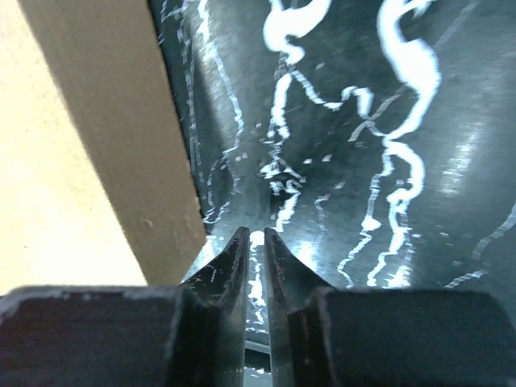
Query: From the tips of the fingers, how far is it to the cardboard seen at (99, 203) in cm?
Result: 7.0
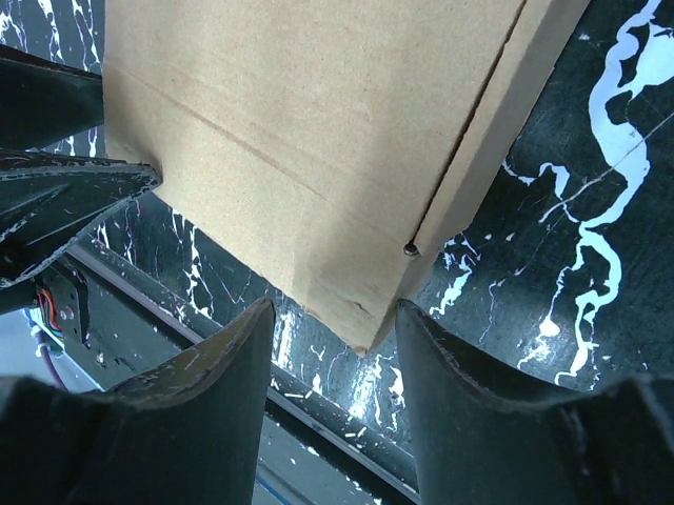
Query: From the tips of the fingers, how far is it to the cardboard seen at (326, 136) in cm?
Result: 6.1
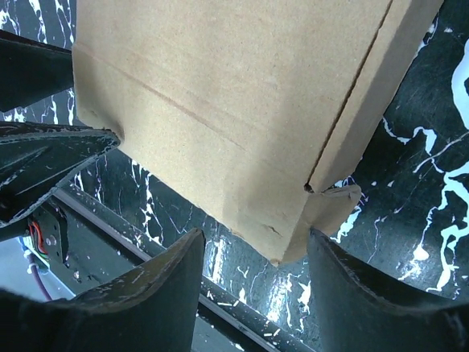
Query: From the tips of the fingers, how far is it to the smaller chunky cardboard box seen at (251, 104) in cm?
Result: 6.1
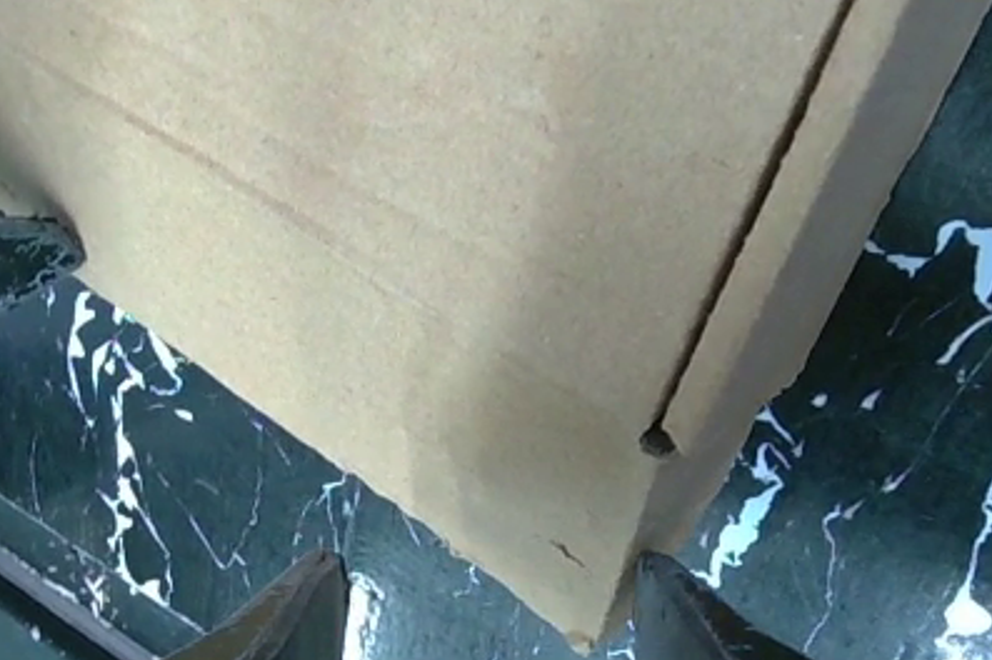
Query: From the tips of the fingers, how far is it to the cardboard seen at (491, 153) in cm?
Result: 6.3
